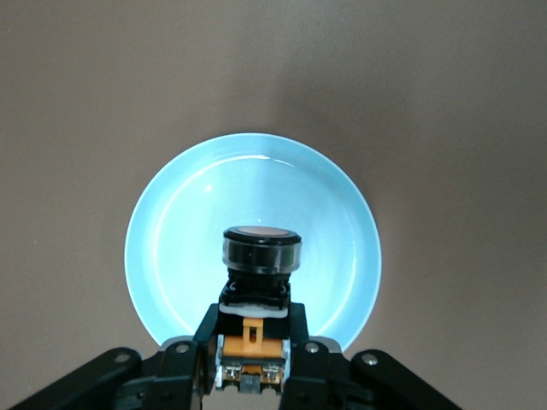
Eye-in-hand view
(1) Camera-to-surface at x=67, y=205 range? Report lengths in centimetres.
Solution: About 26.2 cm
(2) Depth to the surface at x=211, y=394, please. Report lengths in centimetres.
Solution: About 26.9 cm
(3) How far does the camera sit from the blue plate near x=172, y=248? Report lengths in centimetres.
Solution: About 25.4 cm
(4) Going by depth from the camera, is the surface at x=289, y=257 the nearer one relative to the surface at x=55, y=284?
Solution: Yep
(5) Does the surface at x=164, y=371 or the surface at x=55, y=108 sit farther from the camera?
Solution: The surface at x=55, y=108
(6) Say how far the surface at x=211, y=394 is from the surface at x=164, y=371. Report lengths in centimetres.
Solution: About 19.9 cm
(7) Tell me how far it is between the blue plate near x=172, y=248 and the surface at x=432, y=325. Report lengths in centimetres.
Solution: About 20.9 cm
